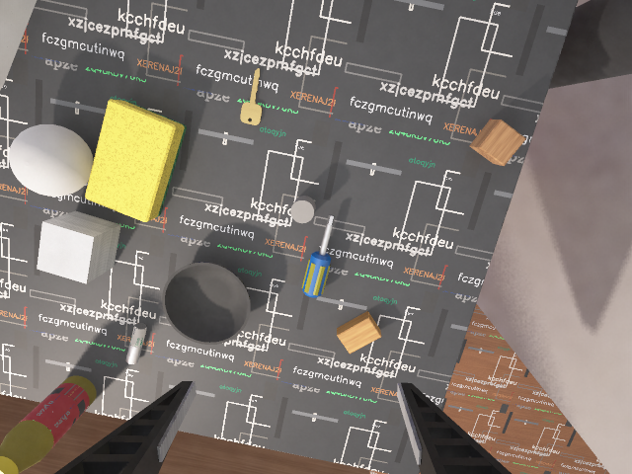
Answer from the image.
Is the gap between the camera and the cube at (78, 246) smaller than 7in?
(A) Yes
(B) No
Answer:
B
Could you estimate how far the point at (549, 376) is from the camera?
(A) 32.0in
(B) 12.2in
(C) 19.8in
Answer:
A
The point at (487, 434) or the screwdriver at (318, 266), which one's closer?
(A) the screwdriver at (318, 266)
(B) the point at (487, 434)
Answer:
A
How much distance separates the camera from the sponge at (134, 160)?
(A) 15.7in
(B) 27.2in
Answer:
A
